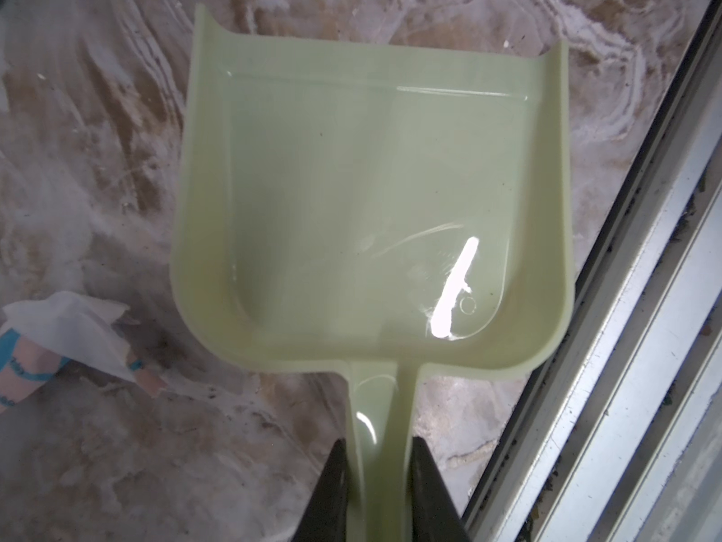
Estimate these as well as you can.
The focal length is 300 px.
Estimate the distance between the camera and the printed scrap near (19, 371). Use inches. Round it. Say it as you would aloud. Five inches.
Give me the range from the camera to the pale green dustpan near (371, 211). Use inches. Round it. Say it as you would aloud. Five inches.
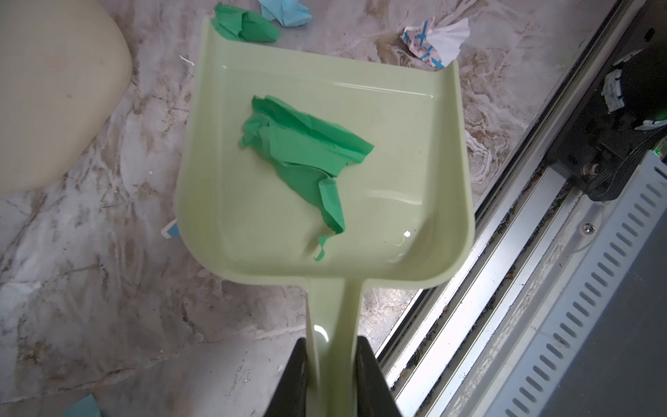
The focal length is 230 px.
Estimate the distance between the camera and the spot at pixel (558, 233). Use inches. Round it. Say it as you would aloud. Nine inches.
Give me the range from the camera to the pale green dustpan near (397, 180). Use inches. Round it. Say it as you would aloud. Five inches.
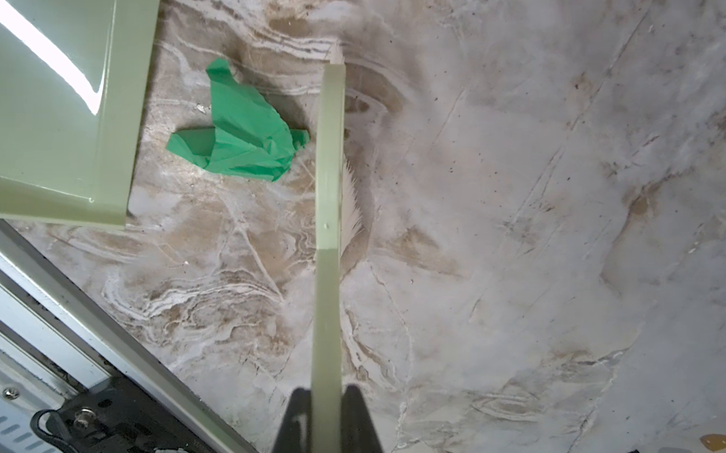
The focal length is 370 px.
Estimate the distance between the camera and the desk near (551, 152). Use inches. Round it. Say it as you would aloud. Nine inches.
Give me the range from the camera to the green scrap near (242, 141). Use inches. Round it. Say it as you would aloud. Seven inches.
